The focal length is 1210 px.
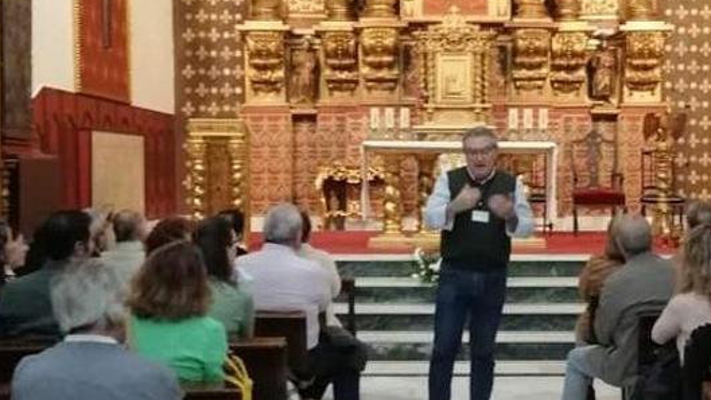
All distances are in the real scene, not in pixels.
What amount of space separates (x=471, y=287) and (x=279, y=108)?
937 cm

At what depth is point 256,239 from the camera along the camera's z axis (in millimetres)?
13345

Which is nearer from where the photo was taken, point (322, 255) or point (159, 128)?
point (322, 255)

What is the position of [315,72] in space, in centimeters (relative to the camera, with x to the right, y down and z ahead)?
(-51, -165, 1560)

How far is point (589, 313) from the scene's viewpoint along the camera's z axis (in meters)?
6.67

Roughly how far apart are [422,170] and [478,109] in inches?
64.8

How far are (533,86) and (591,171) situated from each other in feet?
4.60

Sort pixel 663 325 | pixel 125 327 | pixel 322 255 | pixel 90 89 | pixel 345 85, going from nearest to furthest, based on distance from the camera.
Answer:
pixel 125 327 < pixel 663 325 < pixel 322 255 < pixel 90 89 < pixel 345 85

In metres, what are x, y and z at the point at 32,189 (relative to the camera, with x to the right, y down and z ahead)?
(-2.53, -0.09, 9.66)

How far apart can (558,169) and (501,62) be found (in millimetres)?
1569

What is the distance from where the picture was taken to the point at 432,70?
14376 millimetres

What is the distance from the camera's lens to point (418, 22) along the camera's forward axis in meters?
15.0

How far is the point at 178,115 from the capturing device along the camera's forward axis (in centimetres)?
1649

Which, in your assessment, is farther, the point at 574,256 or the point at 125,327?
the point at 574,256

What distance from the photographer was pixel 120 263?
19.6ft

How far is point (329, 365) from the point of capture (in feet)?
20.2

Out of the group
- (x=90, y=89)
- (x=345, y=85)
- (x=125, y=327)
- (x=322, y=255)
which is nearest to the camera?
(x=125, y=327)

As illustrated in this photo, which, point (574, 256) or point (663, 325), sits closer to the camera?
point (663, 325)

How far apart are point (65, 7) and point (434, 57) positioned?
14.4ft

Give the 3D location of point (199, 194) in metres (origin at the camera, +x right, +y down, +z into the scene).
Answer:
(-1.42, -0.05, 11.20)

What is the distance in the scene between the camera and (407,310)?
31.0 feet

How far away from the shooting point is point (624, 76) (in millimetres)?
15269

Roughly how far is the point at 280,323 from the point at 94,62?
8012mm
